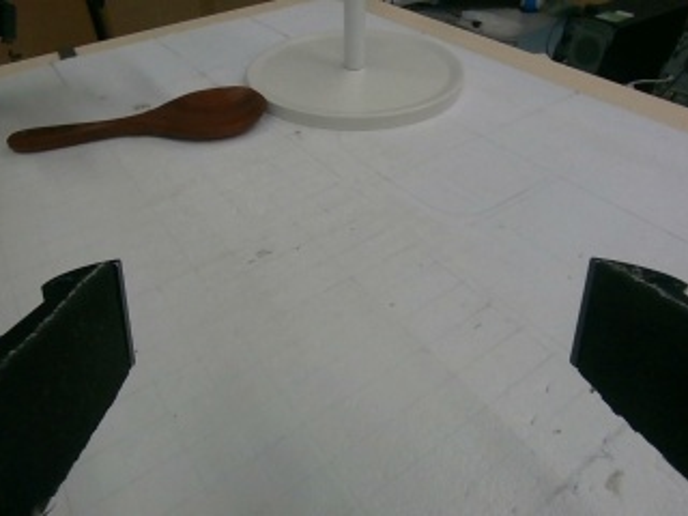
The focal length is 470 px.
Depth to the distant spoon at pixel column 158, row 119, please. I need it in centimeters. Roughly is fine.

Around 38 centimeters

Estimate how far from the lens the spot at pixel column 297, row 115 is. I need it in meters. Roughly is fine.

Around 0.39 meters

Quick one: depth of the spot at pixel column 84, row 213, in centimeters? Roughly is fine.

Around 30 centimeters

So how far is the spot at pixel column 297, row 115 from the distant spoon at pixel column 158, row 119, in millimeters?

Around 118 millimeters

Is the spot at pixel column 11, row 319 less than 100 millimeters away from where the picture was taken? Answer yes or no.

No

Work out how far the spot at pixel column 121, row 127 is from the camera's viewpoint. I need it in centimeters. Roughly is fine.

Around 38 centimeters

